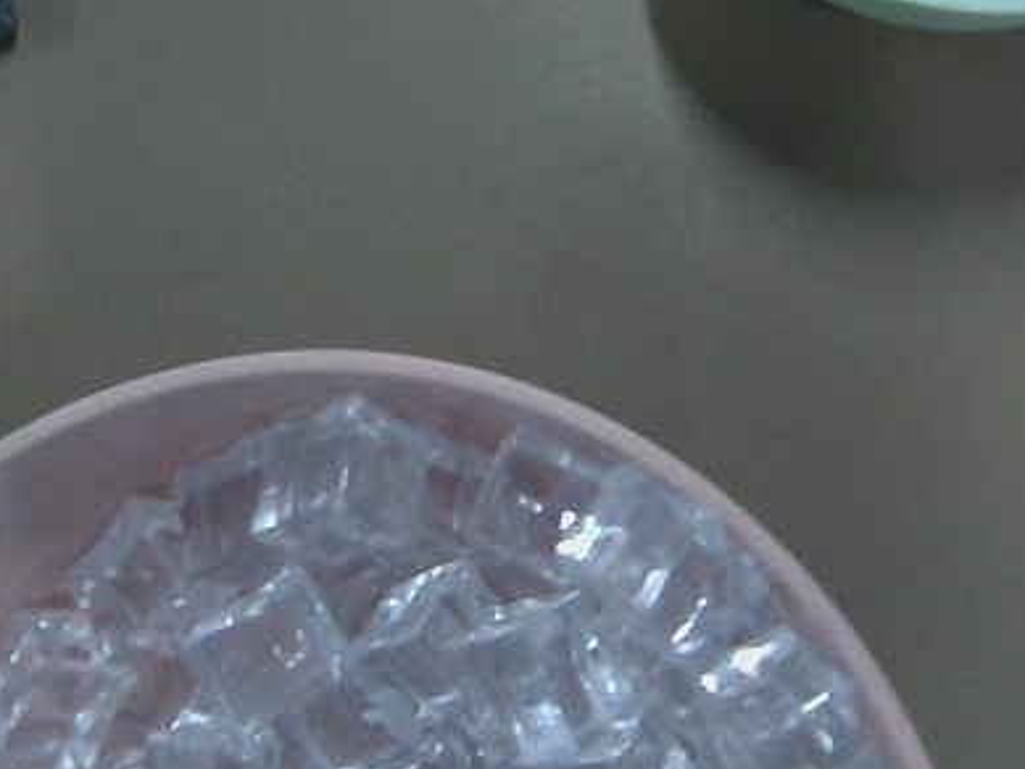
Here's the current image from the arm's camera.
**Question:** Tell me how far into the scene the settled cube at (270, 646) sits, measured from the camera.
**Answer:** 21.7 cm

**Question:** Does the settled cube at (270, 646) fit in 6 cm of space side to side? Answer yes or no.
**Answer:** yes

